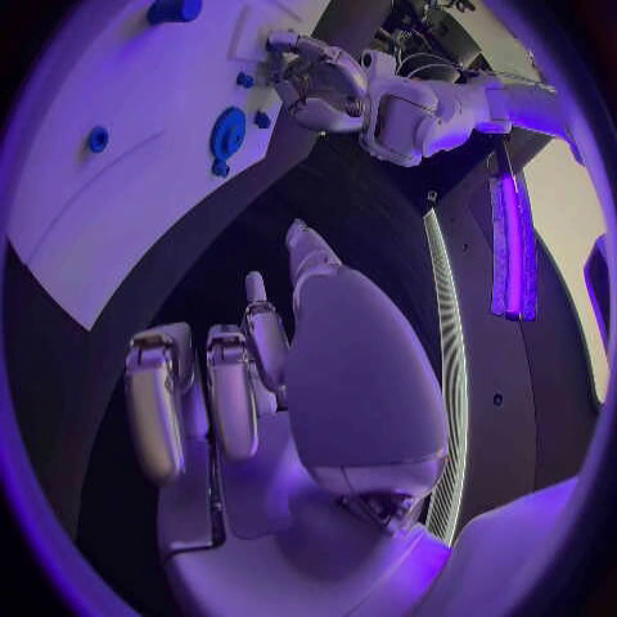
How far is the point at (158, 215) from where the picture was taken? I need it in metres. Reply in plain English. The point at (158, 215) lies at roughly 0.148 m from the camera.
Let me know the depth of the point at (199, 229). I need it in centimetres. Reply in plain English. The z-distance from the camera to the point at (199, 229) is 26.6 cm.
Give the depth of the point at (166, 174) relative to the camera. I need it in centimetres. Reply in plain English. The point at (166, 174) is at a depth of 12.6 cm.
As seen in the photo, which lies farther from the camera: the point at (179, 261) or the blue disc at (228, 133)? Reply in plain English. Depth comparison of the point at (179, 261) and the blue disc at (228, 133): the farther is the point at (179, 261).
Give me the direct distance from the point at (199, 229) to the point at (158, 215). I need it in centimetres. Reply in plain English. The actual distance between the point at (199, 229) and the point at (158, 215) is close to 12.2 cm.
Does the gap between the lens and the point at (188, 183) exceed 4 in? Yes
